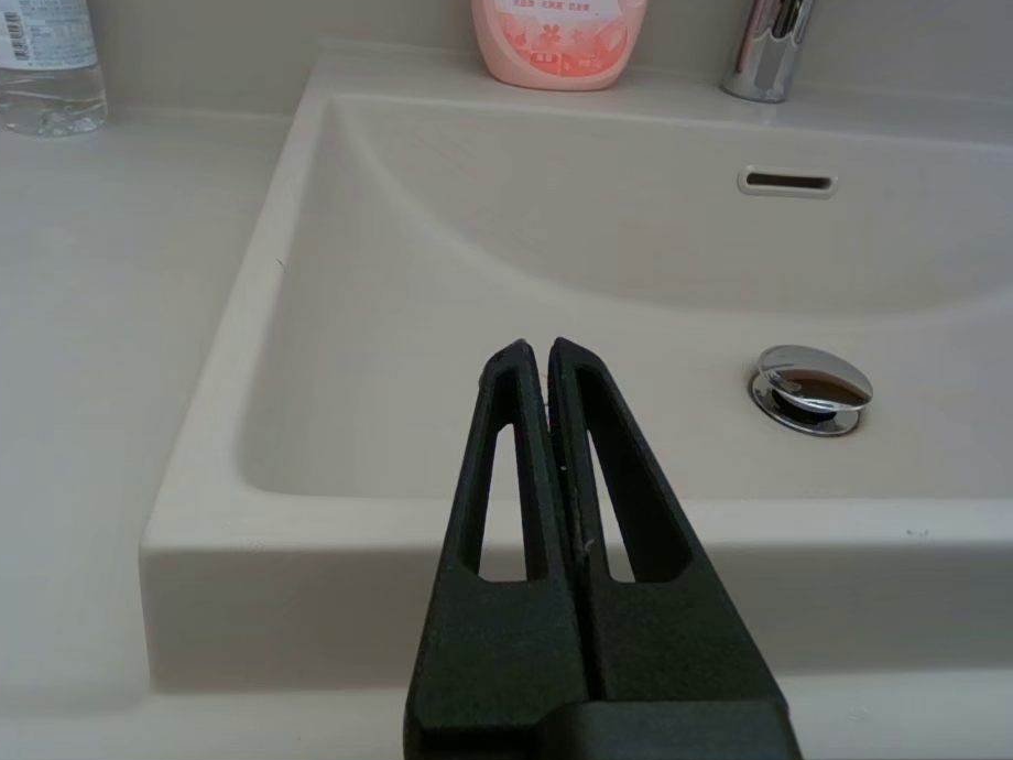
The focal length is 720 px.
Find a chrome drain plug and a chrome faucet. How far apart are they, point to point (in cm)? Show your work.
Chrome drain plug: pixel (812, 391), depth ~ 40.5 cm
Chrome faucet: pixel (768, 77), depth ~ 47.5 cm
Difference in the image plane ~ 21.1 cm
Depth difference = 47.5 - 40.5 = 7.0 cm
Total distance = sqrt(difference in the image plane**2 + depth difference**2) = sqrt(21.1**2 + 7.0**2) = 22.2 cm
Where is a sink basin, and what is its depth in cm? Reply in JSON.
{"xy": [944, 545], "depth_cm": 16.7}
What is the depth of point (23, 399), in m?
0.27
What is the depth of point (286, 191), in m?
0.27
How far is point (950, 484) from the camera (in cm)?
36.4
